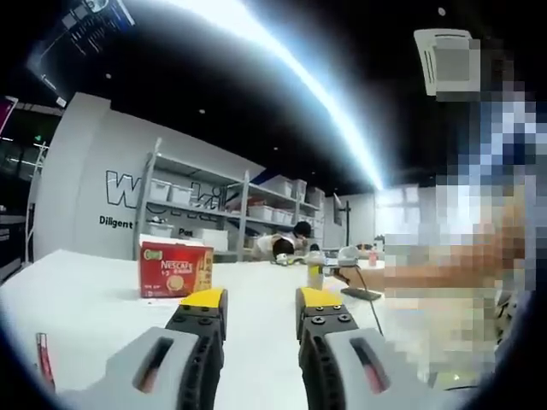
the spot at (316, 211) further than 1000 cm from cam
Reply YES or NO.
NO.
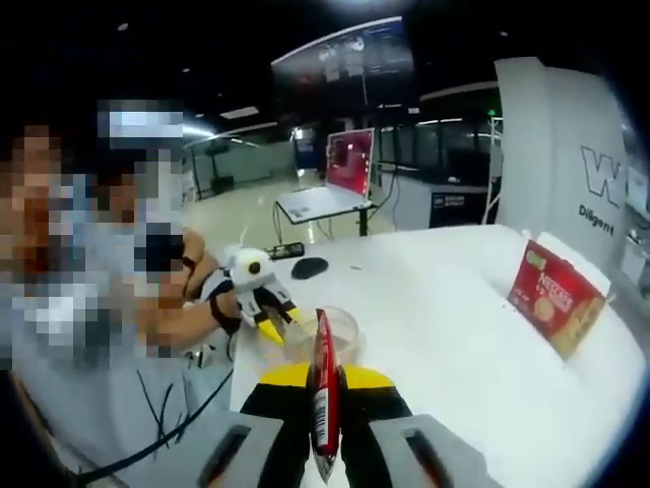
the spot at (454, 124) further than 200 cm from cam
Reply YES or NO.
YES.
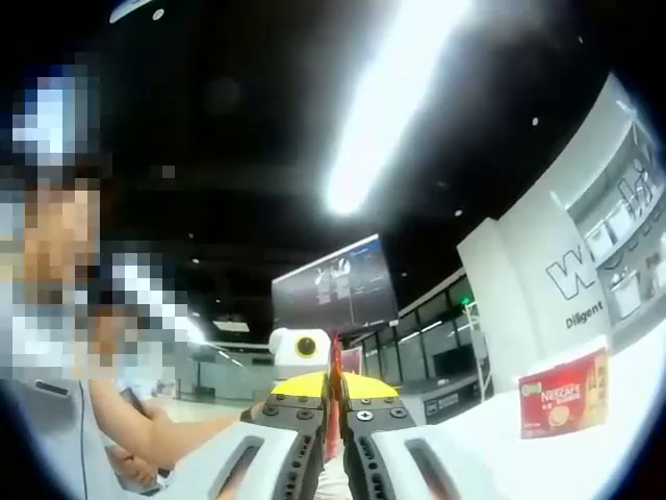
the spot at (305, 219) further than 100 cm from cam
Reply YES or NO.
YES.
